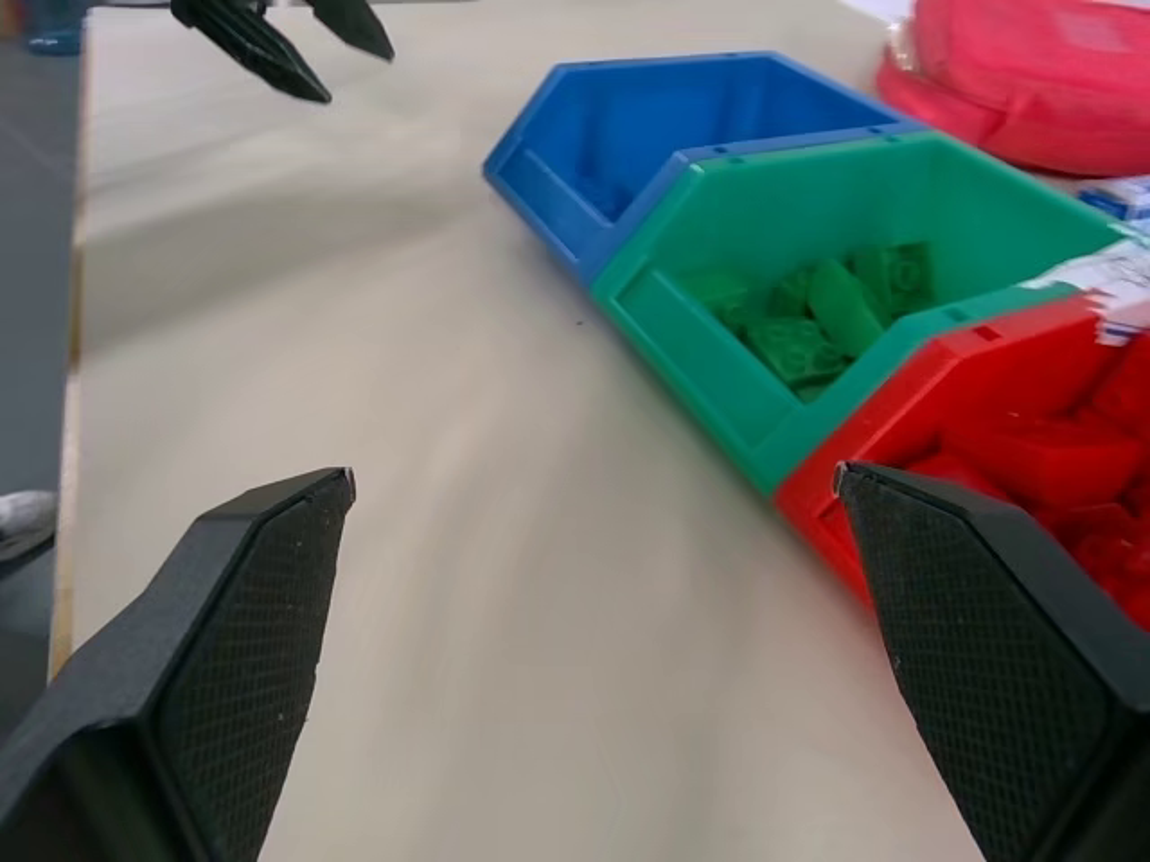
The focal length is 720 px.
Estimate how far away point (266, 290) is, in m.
0.319
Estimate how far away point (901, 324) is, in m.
0.206
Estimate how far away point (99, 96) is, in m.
0.454
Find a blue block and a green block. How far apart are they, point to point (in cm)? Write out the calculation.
Blue block: pixel (608, 133), depth ≈ 36.5 cm
Green block: pixel (852, 318), depth ≈ 28.7 cm
Gap across the image ≈ 14.3 cm
Depth gap = 36.5 - 28.7 = 7.8 cm
Total distance = √(gap across the image² + depth gap²) = √(14.3² + 7.8²) = 16.3 cm
